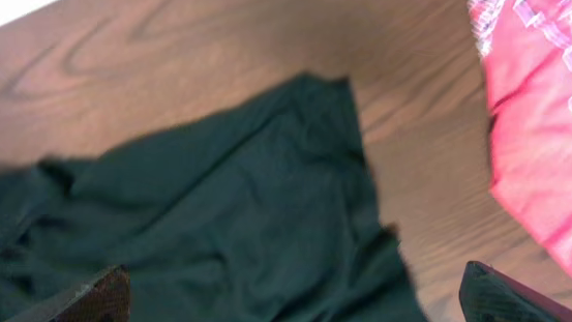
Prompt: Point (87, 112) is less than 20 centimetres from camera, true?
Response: no

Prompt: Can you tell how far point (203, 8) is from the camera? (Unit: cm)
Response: about 43.5 centimetres

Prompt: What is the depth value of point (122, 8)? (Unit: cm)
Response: about 45.3 centimetres

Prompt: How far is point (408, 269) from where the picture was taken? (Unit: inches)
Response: about 13.8 inches

